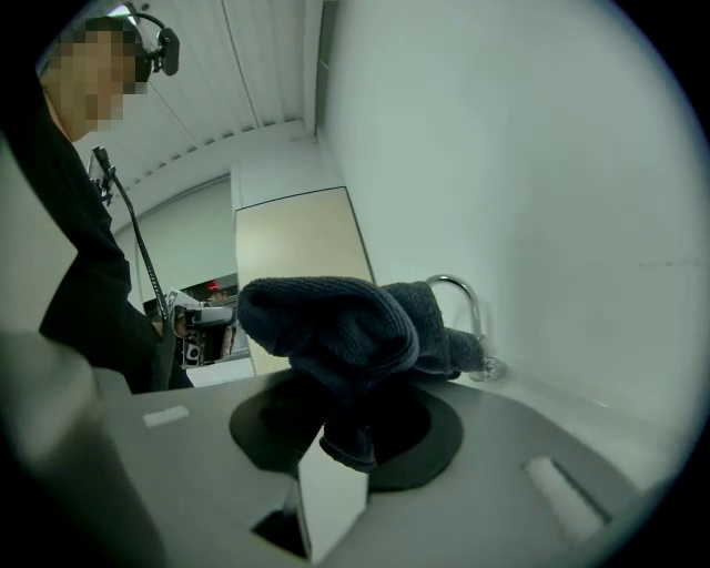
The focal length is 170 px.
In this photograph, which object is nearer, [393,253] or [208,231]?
[393,253]

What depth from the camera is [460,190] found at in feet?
1.121

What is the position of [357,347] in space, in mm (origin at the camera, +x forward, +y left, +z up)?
(73, -4, -31)

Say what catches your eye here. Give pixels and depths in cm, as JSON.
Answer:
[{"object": "faucet", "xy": [475, 306], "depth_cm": 31.2}]

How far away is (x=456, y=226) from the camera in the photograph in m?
0.392

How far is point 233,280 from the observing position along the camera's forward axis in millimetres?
1663

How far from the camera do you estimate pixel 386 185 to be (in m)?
0.695

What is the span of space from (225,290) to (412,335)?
7.076ft

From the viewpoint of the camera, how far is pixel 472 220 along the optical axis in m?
0.339

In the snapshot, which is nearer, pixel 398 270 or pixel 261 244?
pixel 398 270

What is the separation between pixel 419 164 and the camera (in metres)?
0.451

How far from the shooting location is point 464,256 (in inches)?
15.43

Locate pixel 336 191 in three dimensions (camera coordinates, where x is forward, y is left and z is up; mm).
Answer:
(1261, 107, 727)

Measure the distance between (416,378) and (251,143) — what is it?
255.8 centimetres

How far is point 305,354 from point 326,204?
132.5cm

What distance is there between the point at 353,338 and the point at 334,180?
1757mm

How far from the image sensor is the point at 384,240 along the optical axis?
870 millimetres

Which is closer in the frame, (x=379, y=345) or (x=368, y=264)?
(x=379, y=345)
